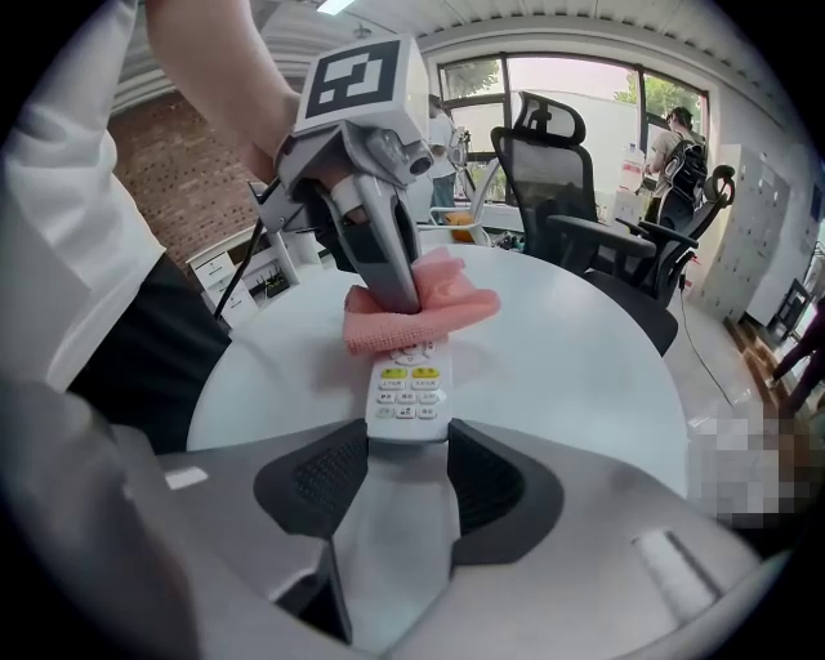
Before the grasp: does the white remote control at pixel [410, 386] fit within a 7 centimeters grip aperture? yes
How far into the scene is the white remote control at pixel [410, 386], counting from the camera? 0.116 meters
